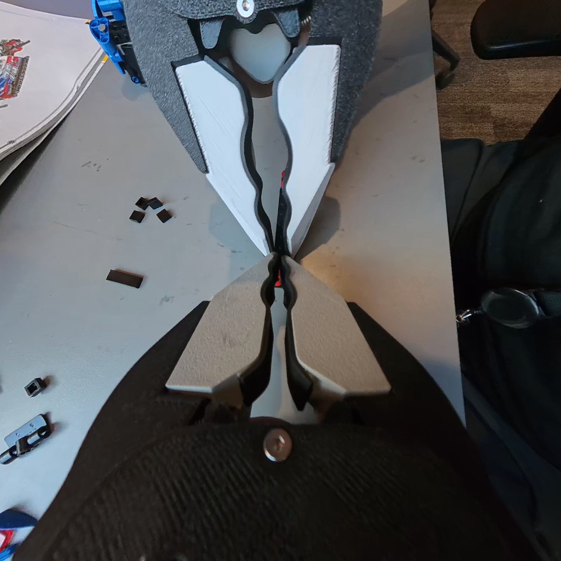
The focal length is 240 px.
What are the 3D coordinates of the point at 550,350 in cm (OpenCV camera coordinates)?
(16.9, 4.4, 14.8)

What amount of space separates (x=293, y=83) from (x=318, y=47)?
1.4cm

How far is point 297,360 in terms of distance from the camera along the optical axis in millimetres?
72

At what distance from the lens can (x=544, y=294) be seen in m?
0.14

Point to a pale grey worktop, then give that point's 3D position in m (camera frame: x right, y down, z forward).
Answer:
(76, 303), at (-0.142, 0.016, 0.163)

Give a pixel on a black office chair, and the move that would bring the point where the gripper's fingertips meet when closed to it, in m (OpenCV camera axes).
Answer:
(516,27), offset (0.224, -0.225, 0.071)

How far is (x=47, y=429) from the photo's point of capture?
0.14 meters

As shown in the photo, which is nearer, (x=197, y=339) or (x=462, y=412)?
(x=197, y=339)

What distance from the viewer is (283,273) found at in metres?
0.12

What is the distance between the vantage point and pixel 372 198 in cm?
16.9

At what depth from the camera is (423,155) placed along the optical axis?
0.18 meters

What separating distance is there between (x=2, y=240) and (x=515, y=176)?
390 millimetres

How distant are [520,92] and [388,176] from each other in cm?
145.9

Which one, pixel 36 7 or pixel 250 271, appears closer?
pixel 250 271

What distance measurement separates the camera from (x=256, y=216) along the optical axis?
0.13 m

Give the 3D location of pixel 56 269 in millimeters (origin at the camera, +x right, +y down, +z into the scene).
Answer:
(-163, -8, 172)

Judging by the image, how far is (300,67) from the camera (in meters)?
0.09

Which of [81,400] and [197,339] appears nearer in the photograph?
[197,339]

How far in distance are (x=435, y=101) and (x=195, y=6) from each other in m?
0.19
